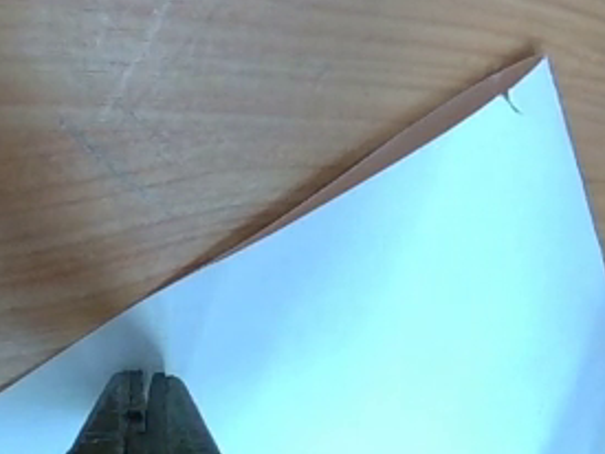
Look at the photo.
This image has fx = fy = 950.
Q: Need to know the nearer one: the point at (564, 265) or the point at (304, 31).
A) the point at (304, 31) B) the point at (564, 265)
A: A) the point at (304, 31)
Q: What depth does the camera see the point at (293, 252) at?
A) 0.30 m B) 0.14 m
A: B) 0.14 m
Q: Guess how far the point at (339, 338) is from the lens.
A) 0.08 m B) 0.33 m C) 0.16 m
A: C) 0.16 m
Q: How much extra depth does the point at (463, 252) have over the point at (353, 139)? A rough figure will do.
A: 0.02 m
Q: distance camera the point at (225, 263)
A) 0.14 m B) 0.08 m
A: A) 0.14 m
